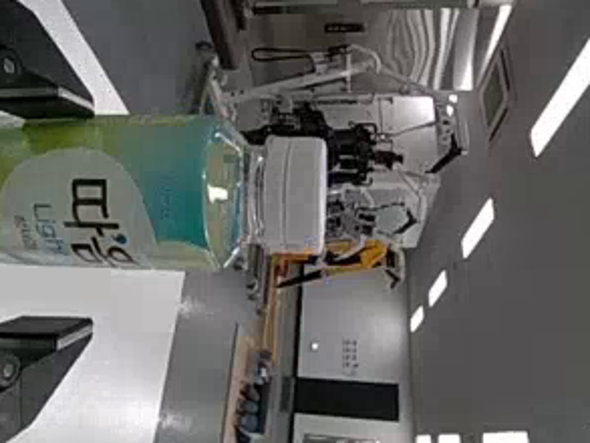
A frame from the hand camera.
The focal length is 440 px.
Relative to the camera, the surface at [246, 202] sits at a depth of 0.148 meters.
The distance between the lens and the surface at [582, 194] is 3.162 meters.
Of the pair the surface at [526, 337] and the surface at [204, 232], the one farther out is the surface at [526, 337].
